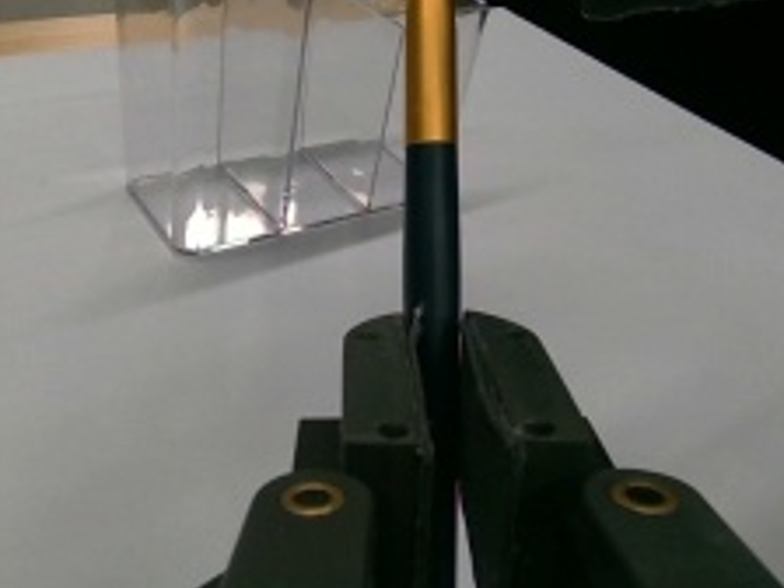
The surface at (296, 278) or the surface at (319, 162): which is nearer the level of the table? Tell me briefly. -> It's the surface at (296, 278).
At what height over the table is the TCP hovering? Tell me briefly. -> The tips are 95 millimetres up.
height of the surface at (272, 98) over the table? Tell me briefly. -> It's 60 millimetres up.
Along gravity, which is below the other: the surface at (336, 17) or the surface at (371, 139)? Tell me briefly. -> It's the surface at (371, 139).
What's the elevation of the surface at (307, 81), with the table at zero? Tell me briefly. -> It's 65 millimetres up.
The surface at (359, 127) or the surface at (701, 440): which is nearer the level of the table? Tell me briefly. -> It's the surface at (701, 440).
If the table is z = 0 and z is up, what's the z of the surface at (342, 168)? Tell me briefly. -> Its height is 27 millimetres.
